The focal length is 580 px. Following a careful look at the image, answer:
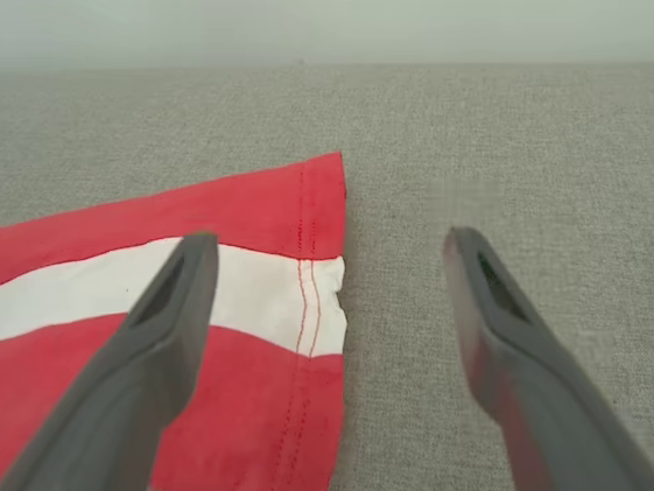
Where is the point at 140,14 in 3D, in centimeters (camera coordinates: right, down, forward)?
(-18.1, -22.5, 55.4)

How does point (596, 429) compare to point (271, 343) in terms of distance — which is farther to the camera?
point (271, 343)

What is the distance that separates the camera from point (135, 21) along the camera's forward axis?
56.1 cm

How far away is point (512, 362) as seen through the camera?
0.265ft

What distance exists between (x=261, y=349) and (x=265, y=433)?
28 mm

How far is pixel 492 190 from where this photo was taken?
273 millimetres

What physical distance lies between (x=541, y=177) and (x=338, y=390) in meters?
0.158

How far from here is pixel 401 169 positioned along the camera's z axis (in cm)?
29.3

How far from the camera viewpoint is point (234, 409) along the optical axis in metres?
0.176

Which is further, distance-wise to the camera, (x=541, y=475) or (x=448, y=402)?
(x=448, y=402)

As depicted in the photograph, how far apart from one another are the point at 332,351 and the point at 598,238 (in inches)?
5.31

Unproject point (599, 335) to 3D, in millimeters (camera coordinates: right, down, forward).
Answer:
(106, 35, 217)

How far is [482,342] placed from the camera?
0.286 ft

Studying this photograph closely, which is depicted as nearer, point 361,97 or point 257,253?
point 257,253

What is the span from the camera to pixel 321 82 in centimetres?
37.8

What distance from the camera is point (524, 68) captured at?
36.3 cm

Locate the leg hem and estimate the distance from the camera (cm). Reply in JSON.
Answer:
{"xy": [316, 317], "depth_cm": 20.1}

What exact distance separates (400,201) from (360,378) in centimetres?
9.5
